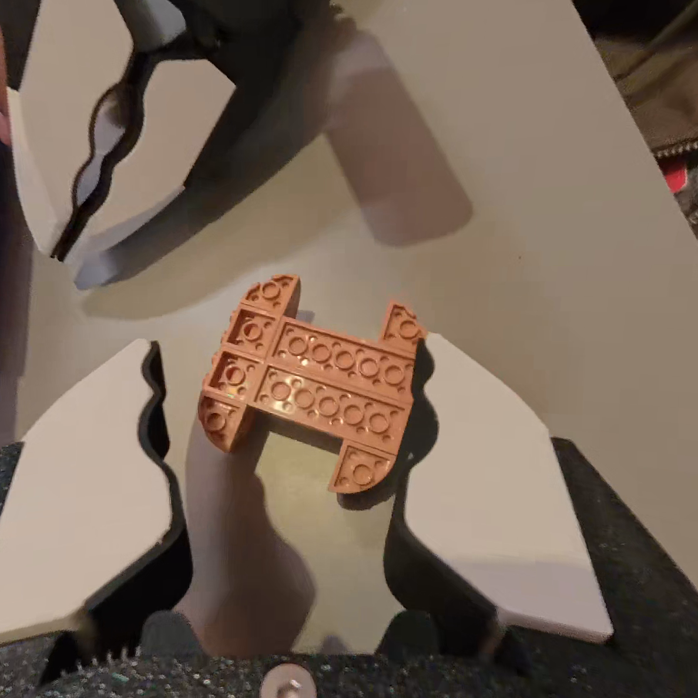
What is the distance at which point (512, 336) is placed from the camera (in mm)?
177

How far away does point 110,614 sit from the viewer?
0.059 metres

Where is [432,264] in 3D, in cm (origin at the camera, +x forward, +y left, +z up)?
(18.9, -2.9, 3.1)

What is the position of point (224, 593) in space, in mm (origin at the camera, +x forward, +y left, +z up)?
(146, 42, -80)

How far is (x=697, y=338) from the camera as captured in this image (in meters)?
0.176

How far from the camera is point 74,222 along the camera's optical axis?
0.553 feet

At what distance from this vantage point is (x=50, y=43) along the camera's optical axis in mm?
137

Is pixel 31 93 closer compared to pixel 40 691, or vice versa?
pixel 40 691

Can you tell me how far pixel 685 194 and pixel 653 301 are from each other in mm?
62

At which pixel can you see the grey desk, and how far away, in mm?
(492, 200), 198 mm

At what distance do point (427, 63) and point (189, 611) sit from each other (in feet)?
0.797

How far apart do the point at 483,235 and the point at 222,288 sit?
104mm

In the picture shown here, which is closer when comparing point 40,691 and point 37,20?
point 40,691

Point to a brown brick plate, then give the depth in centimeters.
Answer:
(312, 392), 14.6 centimeters

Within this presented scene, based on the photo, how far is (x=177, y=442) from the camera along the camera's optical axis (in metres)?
0.164

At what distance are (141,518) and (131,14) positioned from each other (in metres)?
0.172

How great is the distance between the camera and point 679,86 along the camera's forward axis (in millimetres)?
225

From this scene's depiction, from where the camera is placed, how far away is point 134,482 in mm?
75
